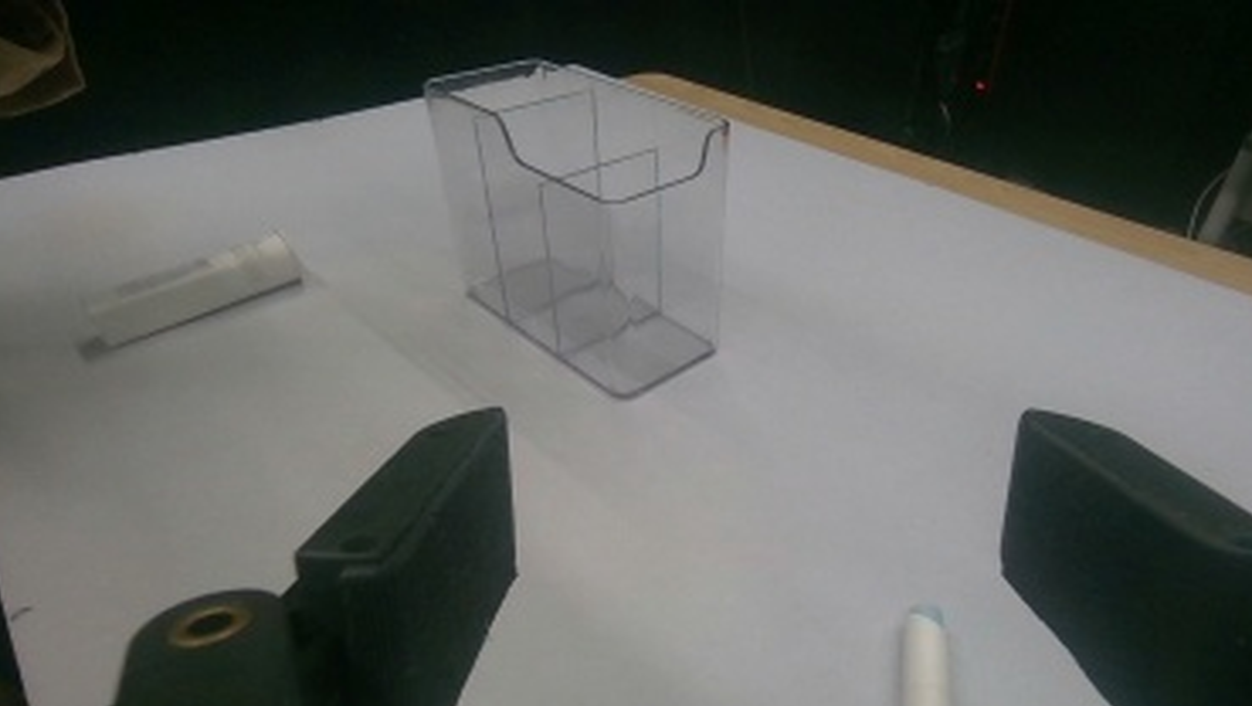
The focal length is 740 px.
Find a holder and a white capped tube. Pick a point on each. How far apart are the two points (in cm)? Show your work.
Holder: pixel (588, 218), depth ~ 25.9 cm
White capped tube: pixel (198, 293), depth ~ 34.4 cm
Offset in the image plane ~ 19.5 cm
Depth offset = 34.4 - 25.9 = 8.5 cm
Straight-line distance = sqrt(offset in the image plane**2 + depth offset**2) = sqrt(19.5**2 + 8.5**2) = 21.3 cm
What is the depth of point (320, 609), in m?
0.065
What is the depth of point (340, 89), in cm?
92.1
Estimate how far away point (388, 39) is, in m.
0.940
